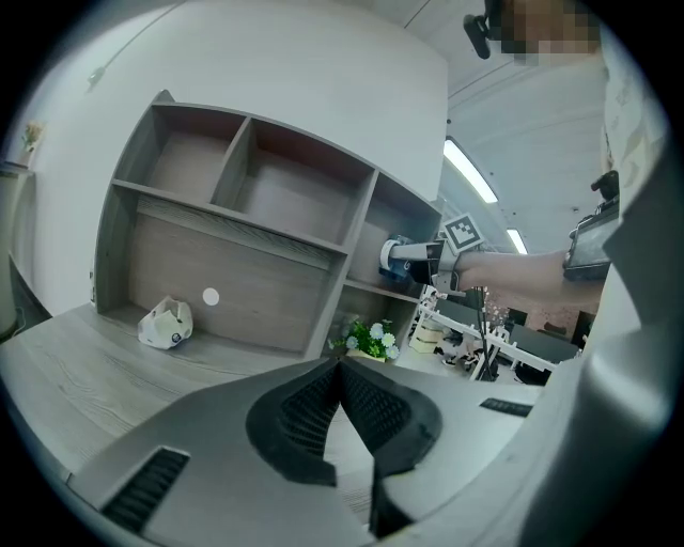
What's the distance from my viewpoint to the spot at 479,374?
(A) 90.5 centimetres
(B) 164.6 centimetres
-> B
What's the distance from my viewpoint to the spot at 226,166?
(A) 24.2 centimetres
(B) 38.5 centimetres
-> A
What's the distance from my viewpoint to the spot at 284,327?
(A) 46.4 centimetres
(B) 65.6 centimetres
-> A
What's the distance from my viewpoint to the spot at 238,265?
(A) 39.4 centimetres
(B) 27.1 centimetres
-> A
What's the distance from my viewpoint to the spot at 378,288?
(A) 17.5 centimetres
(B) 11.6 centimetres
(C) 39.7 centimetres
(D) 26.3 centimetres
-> C
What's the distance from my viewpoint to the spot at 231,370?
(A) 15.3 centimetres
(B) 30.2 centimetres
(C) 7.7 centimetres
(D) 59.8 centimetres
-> B
